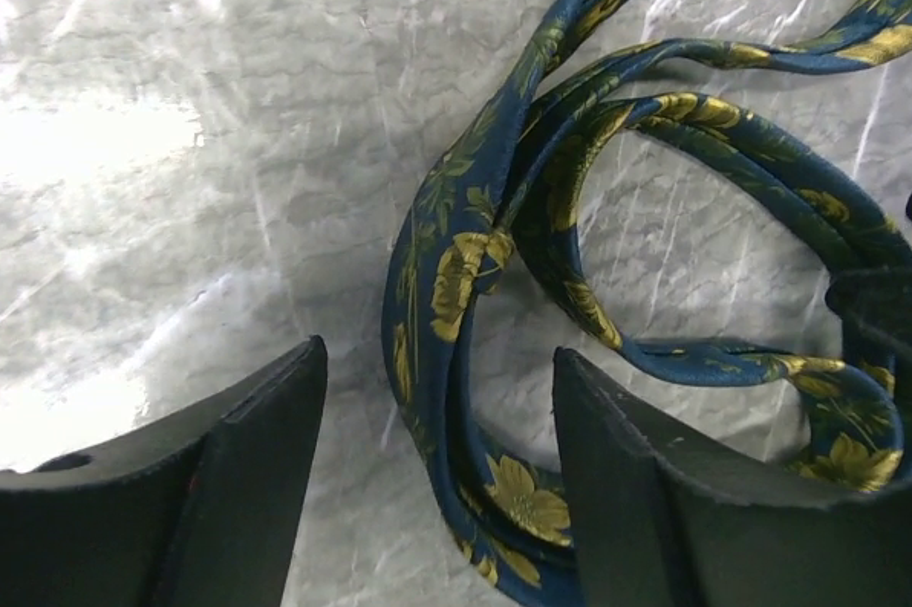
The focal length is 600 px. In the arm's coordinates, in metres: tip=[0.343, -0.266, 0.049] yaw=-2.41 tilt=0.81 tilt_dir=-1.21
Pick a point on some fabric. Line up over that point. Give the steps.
Fabric: at (499, 194)
Going straight down, the gripper lands at: (437, 357)
Error right in the image ≈ 0.008 m
Error up in the image ≈ 0.039 m
Image right, in the arm's axes = (cos(yaw), sin(yaw)) = (cos(-2.41), sin(-2.41)) = (-0.744, -0.668)
Image up, in the arm's axes = (-sin(yaw), cos(yaw)) = (0.668, -0.744)
Move = error right · image right + error up · image up = 0.008 · (-0.744, -0.668) + 0.039 · (0.668, -0.744) = (0.020, -0.034) m
New position = tip + move = (0.343, -0.266) + (0.020, -0.034) = (0.363, -0.300) m
Length of the move = √(0.020² + (-0.034)²) = 0.039 m
Lined up already (within 0.02 m)? 0.039 ≥ 0.02, so no
